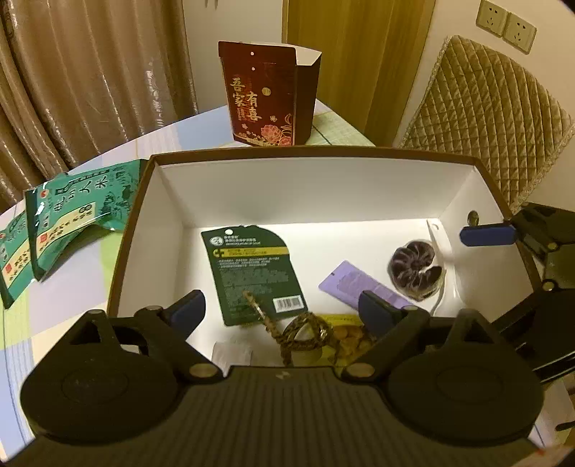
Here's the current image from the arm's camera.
How far does the camera sit from the tall maroon paper carton @ (x=266, y=97)? Don't guess: give null if it isn't shown. Roughly 30.6 cm
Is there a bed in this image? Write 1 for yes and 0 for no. 0
